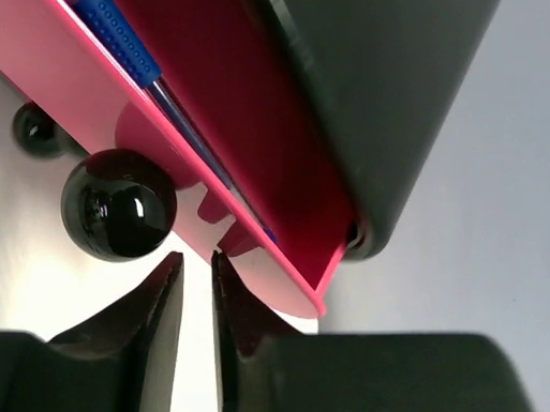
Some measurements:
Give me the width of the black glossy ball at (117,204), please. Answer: 3.4 centimeters
